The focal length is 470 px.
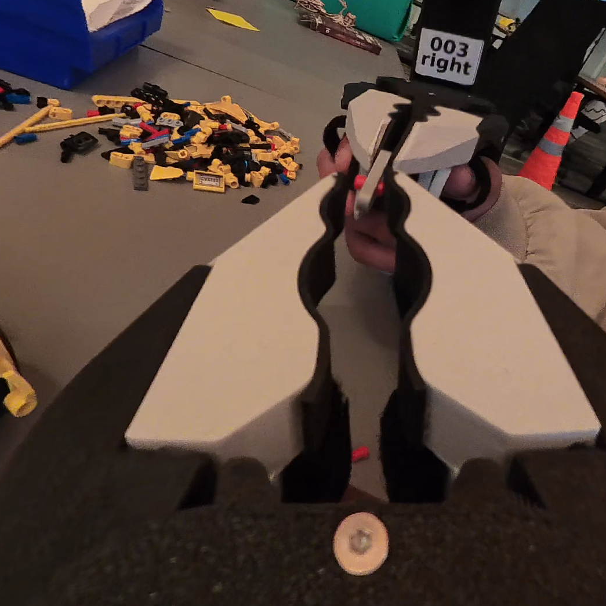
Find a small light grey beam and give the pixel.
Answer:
(376, 176)

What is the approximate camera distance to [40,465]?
0.071 metres

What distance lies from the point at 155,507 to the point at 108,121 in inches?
16.71

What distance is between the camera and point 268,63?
0.693 metres

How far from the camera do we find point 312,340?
0.081 meters

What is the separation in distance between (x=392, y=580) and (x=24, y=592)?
0.128 ft

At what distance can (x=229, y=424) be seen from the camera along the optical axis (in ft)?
0.235

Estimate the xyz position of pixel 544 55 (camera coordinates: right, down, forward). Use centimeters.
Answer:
(61.9, -63.1, 102.0)

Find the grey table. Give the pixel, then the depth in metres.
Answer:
[86,252], 0.300 metres

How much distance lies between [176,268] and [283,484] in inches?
5.84

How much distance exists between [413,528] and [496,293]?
46mm

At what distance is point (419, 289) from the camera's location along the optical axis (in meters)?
0.102

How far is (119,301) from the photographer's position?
0.281 meters

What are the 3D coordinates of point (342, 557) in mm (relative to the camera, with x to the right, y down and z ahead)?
(5, 26, 55)

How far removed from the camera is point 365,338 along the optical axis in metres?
0.315

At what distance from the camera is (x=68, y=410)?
77mm
